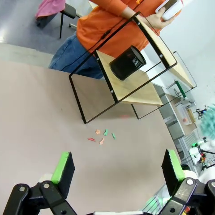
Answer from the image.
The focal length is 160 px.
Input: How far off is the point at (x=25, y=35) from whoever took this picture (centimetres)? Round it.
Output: Around 148 cm.
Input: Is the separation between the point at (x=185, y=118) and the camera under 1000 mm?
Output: no
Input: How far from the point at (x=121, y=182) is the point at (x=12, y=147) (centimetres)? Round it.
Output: Best guess: 40 cm.
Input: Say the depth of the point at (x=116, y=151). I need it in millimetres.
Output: Roughly 642 mm.
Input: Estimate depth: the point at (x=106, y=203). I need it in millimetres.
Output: About 461 mm from the camera.
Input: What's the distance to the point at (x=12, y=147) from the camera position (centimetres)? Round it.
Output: Approximately 35 cm.
